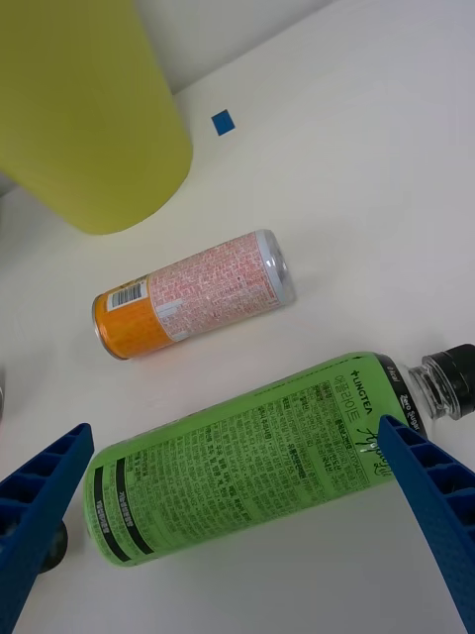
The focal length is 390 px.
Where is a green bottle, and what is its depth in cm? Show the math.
Position in the image: (247, 455)
Edges: (263, 387), (306, 507)
Span in the image = √((306 − 263)² + (507 − 387)²) = 127 px
Real span ≈ 5.8 cm
Depth = focal length × real span ÷ span in the image = 390 × 5.8 ÷ 127 = 17.8 cm
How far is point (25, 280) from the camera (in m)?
0.40
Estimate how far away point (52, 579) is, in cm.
24.4
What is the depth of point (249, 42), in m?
0.44
